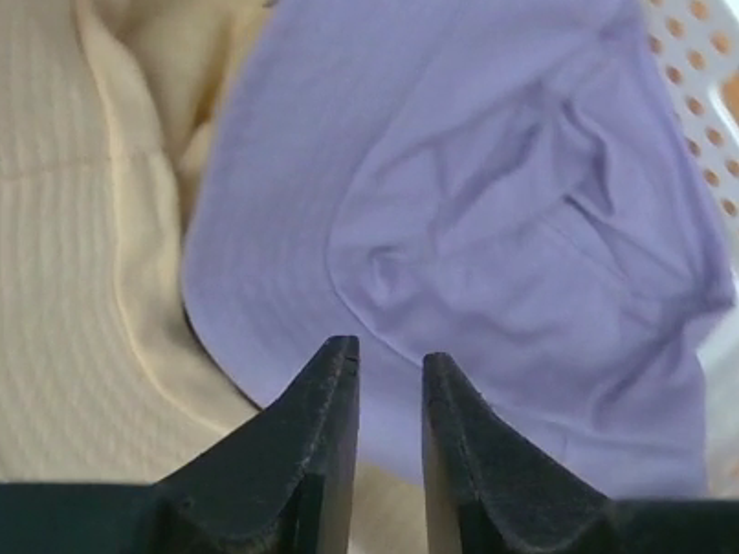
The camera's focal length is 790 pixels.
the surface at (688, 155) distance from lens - 32.1 centimetres
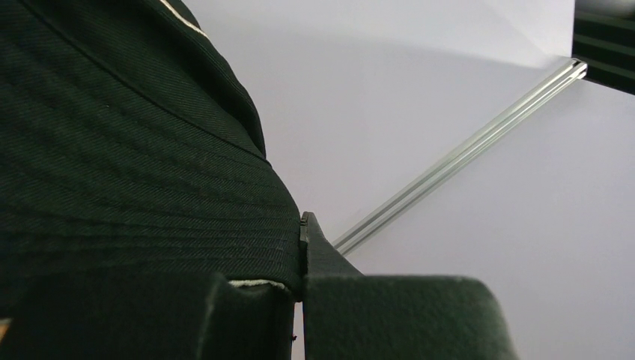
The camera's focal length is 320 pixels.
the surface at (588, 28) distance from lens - 184.0 centimetres
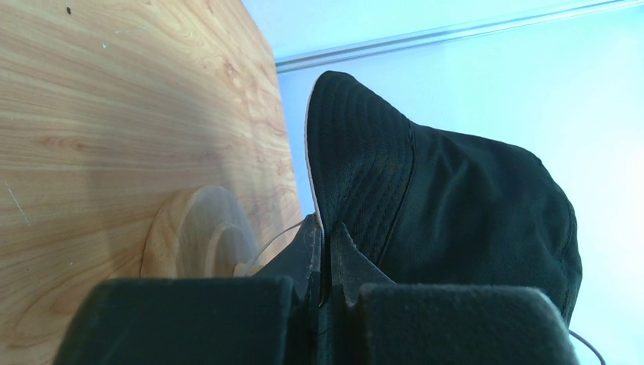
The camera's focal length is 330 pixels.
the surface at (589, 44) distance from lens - 80.0 centimetres
